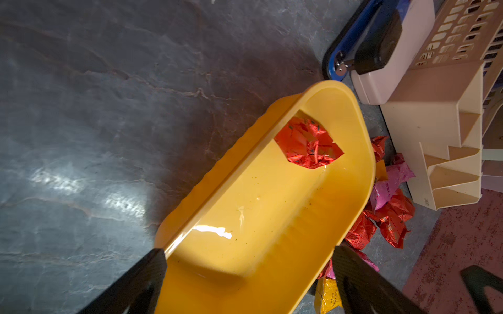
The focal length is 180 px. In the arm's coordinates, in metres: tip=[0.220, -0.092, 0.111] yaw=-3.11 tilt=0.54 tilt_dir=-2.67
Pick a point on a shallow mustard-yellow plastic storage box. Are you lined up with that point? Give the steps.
Shallow mustard-yellow plastic storage box: pixel (249, 237)
Where the gripper would land: (202, 185)
Offset right in the picture ≈ 0.052 m
Offset up in the picture ≈ -0.075 m
Picture right, in the arm's axes = (cos(yaw), sin(yaw)) = (cos(-3.11), sin(-3.11)) = (-1.000, -0.032)
Picture up, in the arm's axes = (-sin(yaw), cos(yaw)) = (0.032, -1.000)
Move = offset right * picture right + offset up * picture up = 0.052 * (-1.000, -0.032) + (-0.075) * (0.032, -1.000) = (-0.054, 0.073) m
Target = tip + move = (0.220, -0.092) + (-0.054, 0.073) = (0.166, -0.019) m
Distance to move = sqrt((-0.054)^2 + 0.073^2) = 0.091 m
Lined up (within 0.02 m)? 0.091 >= 0.02, so no
